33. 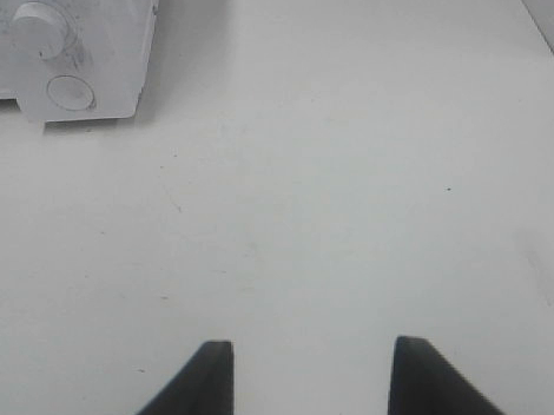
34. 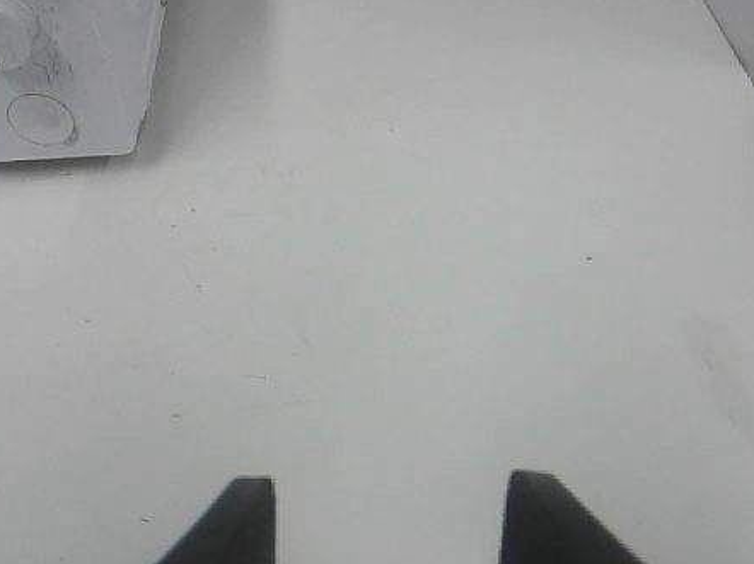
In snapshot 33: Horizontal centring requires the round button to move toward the right.
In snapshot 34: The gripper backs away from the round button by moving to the right.
